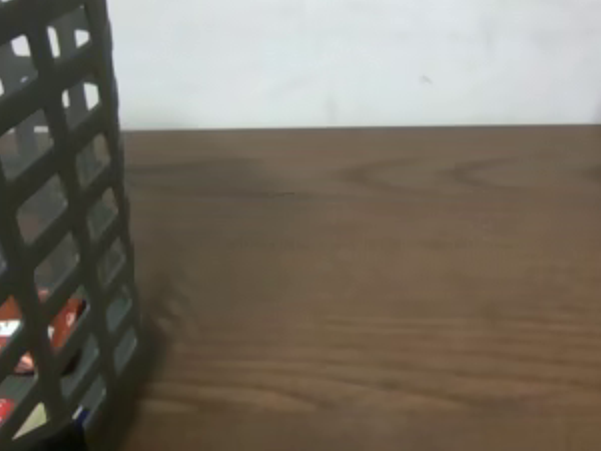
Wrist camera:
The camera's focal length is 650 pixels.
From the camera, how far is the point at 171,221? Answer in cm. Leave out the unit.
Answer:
48.8
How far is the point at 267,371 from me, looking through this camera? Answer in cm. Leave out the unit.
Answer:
34.5
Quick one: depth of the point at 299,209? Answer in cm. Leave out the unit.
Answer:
48.7
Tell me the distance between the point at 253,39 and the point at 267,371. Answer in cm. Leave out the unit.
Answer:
34.3
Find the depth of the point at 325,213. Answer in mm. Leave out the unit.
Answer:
481
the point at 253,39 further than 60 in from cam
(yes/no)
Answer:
no
